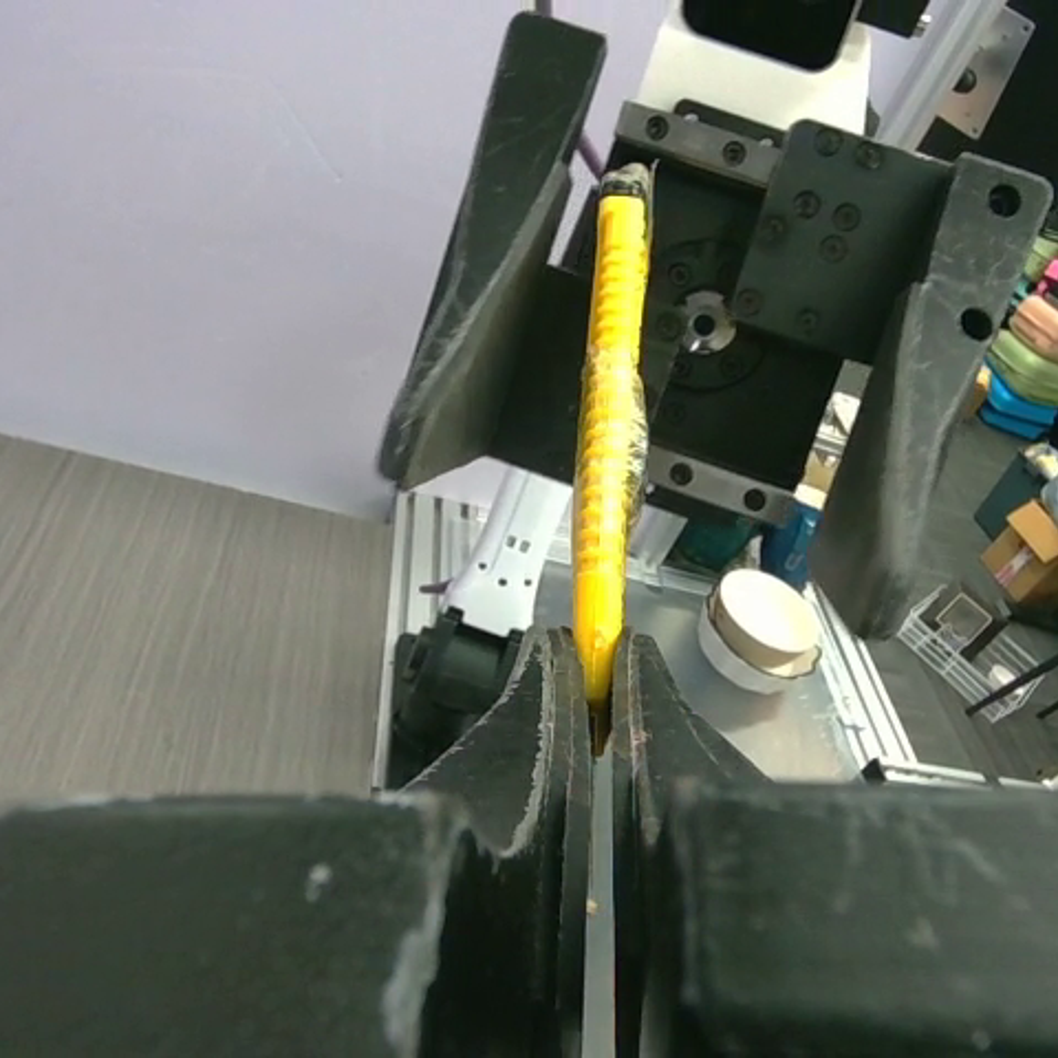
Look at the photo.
0.083 feet of clearance, enough for the yellow ribbed stick?
[a] No
[b] Yes
b

what is distance of the yellow ribbed stick to the camera
[a] 0.5 feet
[b] 1.0 feet
a

Guess how far the box seen at [1032, 563] is from the lens.
[a] 1.1 feet
[b] 9.9 feet
[c] 4.7 feet
[d] 2.3 feet
b

